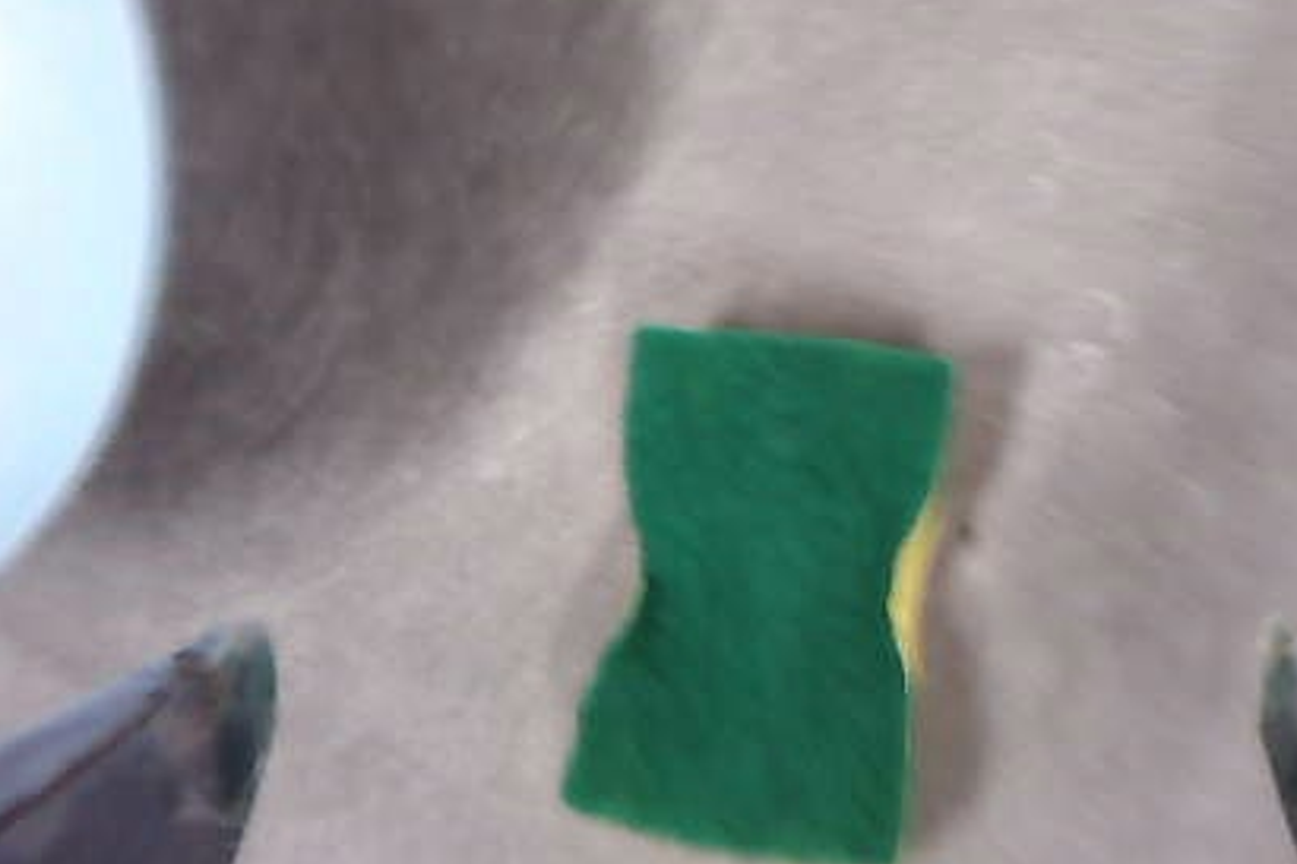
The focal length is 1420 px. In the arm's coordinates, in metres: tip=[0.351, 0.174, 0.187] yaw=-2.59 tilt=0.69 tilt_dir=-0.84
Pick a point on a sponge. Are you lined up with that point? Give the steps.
Sponge: at (744, 713)
Where the gripper would land if lowered vertically: (869, 748)
Gap right in the image ≈ -0.023 m
Gap up in the image ≈ 0.006 m
Image right, in the arm's axes = (cos(yaw), sin(yaw)) = (cos(-2.59), sin(-2.59)) = (-0.852, -0.524)
Image up, in the arm's axes = (-sin(yaw), cos(yaw)) = (0.524, -0.852)
Move = gap right × image right + gap up × image up = -0.023 × (-0.852, -0.524) + 0.006 × (0.524, -0.852) = (0.023, 0.007) m
Target = tip + move = (0.351, 0.174) + (0.023, 0.007) = (0.374, 0.181) m
Distance to move = √(0.023² + 0.007²) = 0.024 m
Lined up (within 0.02 m)? 0.024 ≥ 0.02, so no
